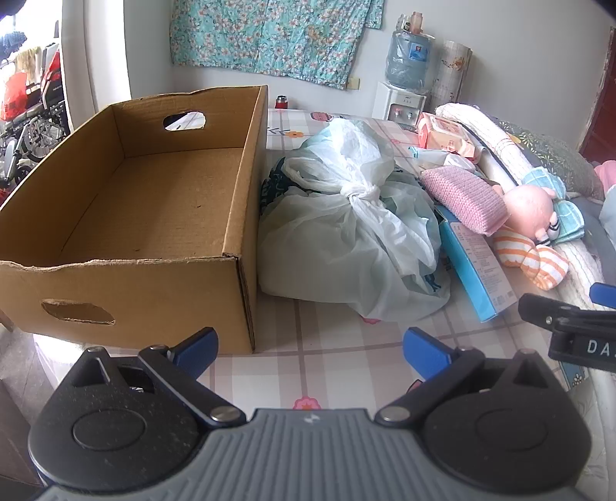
Tell me which of the empty cardboard box located at x=154, y=216 and the blue carton located at x=474, y=266 is more distant from the lens.
empty cardboard box
Which one is deeper in the image, the knotted white plastic bag located at x=347, y=239 or the pink plush doll located at x=531, y=204?
pink plush doll
What does the knotted white plastic bag located at x=347, y=239 measure across, in centimeters? Number only.
16.6
